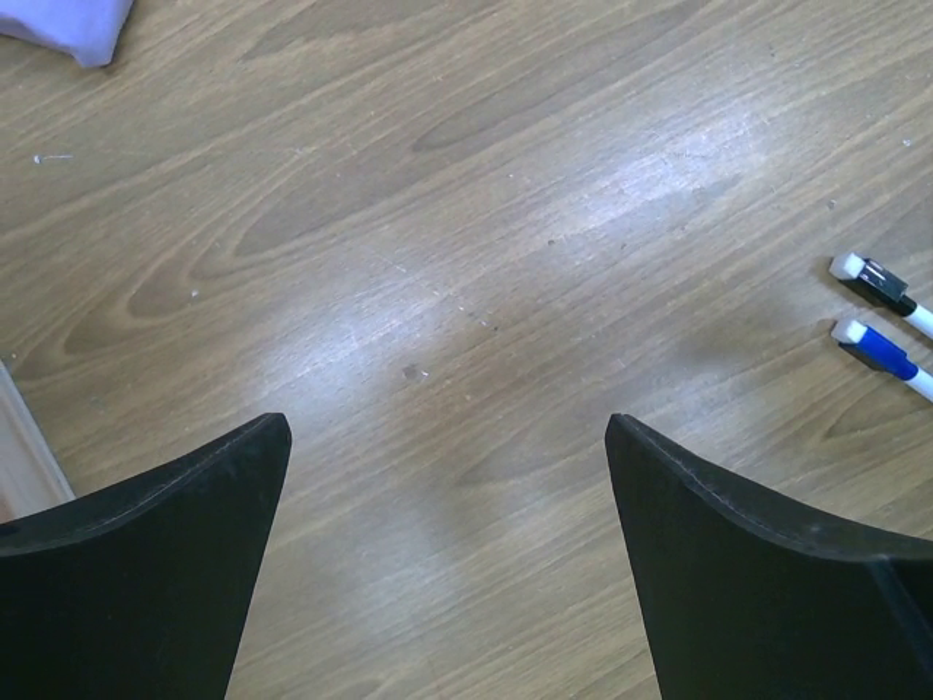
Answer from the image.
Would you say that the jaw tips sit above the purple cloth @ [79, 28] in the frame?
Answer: no
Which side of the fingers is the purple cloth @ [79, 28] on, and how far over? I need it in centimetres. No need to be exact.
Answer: 16cm to the left
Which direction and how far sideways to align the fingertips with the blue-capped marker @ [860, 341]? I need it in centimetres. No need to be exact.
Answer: 18cm to the right
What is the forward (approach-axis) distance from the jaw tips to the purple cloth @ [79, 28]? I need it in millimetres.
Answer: 174mm
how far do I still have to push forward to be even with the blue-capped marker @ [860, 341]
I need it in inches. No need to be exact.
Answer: 3in
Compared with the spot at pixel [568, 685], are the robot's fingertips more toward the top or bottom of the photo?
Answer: top
